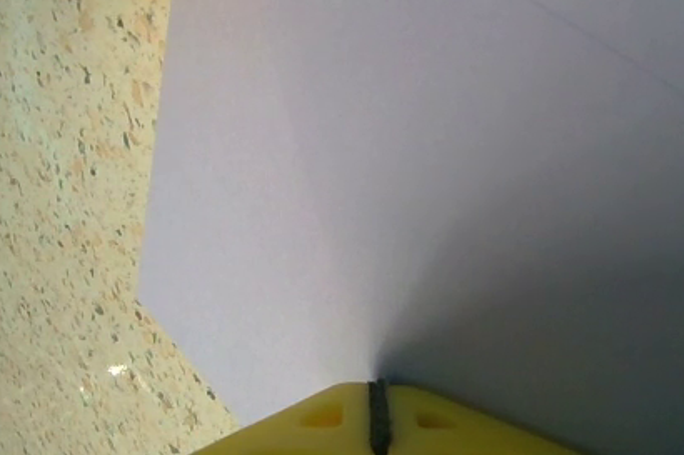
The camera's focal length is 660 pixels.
(1) to point at the paper at <417, 184> how must the gripper move in left right and up down
Solution: right 0.2 in, then up 1.4 in
(2) Camera-to-paper at <417, 184> range?
Solution: about 3.2 in
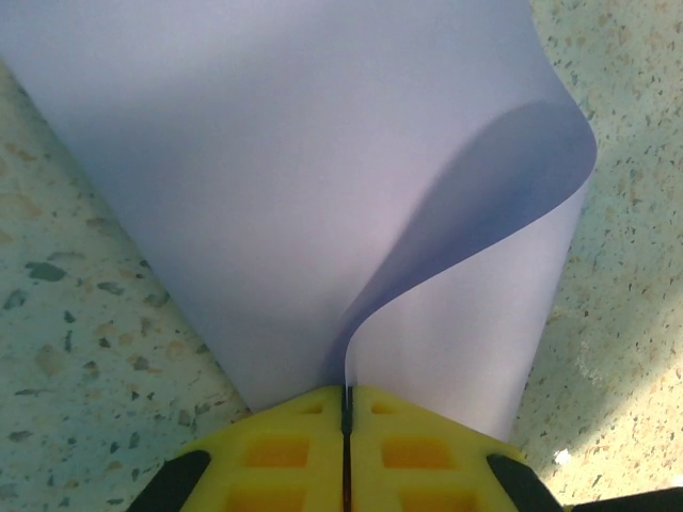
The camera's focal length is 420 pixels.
(3) to point at the paper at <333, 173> how must the gripper move in left right and up down
Solution: left 0.1 in, then up 2.0 in
(4) Camera-to-paper range?
Solution: about 3.2 in
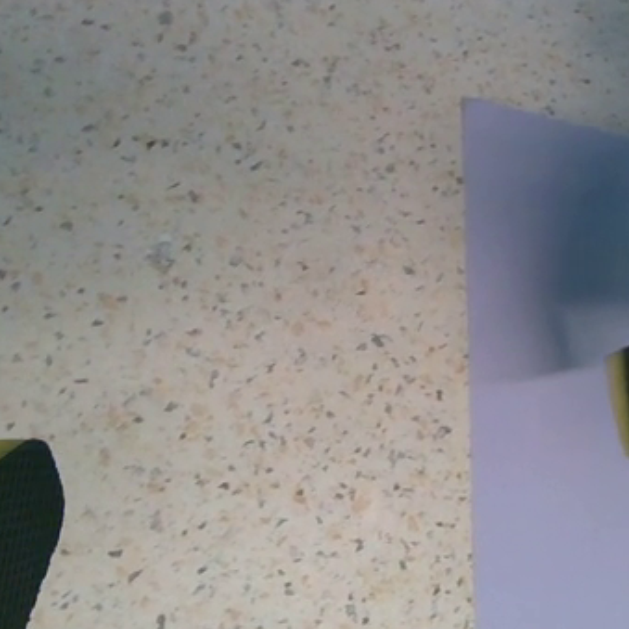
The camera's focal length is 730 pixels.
(5) Camera-to-paper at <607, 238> range?
Solution: about 11.7 in
